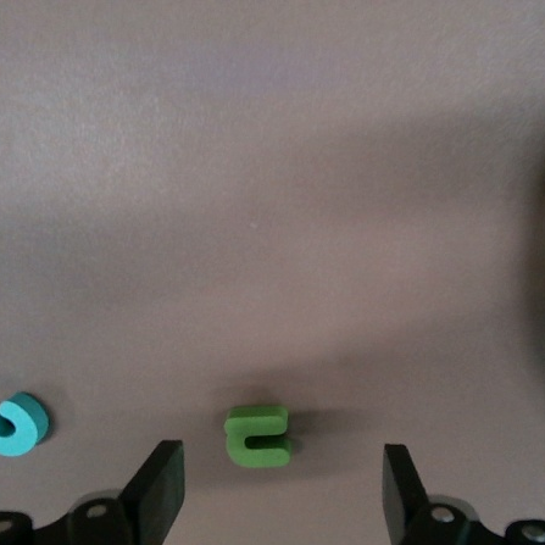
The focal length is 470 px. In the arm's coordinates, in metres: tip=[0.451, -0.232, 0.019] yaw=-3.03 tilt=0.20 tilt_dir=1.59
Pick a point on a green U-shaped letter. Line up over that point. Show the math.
Green U-shaped letter: pixel (256, 437)
Going straight down, the gripper lands at: (286, 446)
Offset right in the picture ≈ -0.012 m
Offset up in the picture ≈ 0.000 m
Picture right, in the arm's axes = (cos(yaw), sin(yaw)) = (cos(-3.03), sin(-3.03)) = (-0.994, -0.111)
Picture up, in the arm's axes = (-sin(yaw), cos(yaw)) = (0.111, -0.994)
Move = offset right × picture right + offset up × picture up = -0.012 × (-0.994, -0.111) + 0.000 × (0.111, -0.994) = (0.012, 0.001) m
Goal = tip + move = (0.451, -0.232) + (0.012, 0.001) = (0.463, -0.231) m
Distance to move = √(0.012² + 0.001²) = 0.012 m
Already lined up (within 0.02 m)? 0.012 < 0.02, so yes
